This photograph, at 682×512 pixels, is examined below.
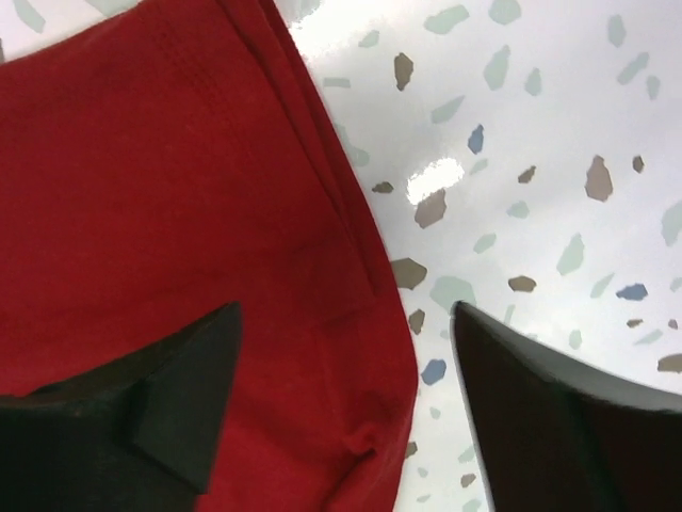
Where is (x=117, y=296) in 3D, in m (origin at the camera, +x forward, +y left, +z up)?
(0.180, 0.100, -0.014)

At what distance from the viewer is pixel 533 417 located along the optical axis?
0.085 meters

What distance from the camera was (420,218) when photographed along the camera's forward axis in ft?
0.598

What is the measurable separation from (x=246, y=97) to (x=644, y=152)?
0.167 metres

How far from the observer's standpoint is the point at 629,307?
20.7 cm

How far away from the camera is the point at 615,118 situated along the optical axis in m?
0.172

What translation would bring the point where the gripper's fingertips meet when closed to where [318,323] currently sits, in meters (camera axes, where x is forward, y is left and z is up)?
(0.044, 0.013, -0.010)

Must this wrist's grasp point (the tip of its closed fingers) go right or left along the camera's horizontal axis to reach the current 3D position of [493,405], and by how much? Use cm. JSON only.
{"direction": "right", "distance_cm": 3.9}

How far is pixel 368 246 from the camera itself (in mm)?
183

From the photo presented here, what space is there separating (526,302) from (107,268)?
19.1 cm

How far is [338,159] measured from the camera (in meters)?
0.167

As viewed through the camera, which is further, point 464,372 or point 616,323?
point 616,323

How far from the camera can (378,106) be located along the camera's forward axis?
0.539 feet

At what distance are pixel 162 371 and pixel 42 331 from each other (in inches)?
5.47

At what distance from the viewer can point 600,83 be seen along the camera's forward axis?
167mm

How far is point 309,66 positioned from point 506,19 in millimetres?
76

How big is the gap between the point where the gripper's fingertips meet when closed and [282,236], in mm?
48

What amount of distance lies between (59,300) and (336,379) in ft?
0.423

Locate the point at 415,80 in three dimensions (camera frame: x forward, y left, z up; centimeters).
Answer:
(16.2, -2.5, 7.1)

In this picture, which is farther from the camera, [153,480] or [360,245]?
[360,245]

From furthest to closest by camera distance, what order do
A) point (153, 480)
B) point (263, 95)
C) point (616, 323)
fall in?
point (616, 323), point (263, 95), point (153, 480)

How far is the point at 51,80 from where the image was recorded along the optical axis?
0.149 meters

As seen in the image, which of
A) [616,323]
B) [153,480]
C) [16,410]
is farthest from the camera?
[616,323]

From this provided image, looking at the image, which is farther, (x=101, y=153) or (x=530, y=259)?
(x=530, y=259)

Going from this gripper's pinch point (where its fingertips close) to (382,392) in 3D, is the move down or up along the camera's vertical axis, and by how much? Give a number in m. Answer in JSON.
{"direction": "down", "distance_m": 0.047}

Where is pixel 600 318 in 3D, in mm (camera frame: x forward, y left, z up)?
(208, -126, -28)

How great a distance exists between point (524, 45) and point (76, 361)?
234 mm
